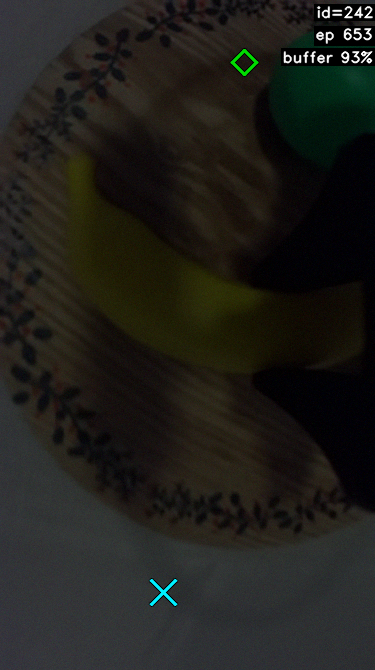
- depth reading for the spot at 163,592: 19.1 cm
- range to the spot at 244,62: 16.1 cm
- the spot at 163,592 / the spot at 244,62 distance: 29.8 cm
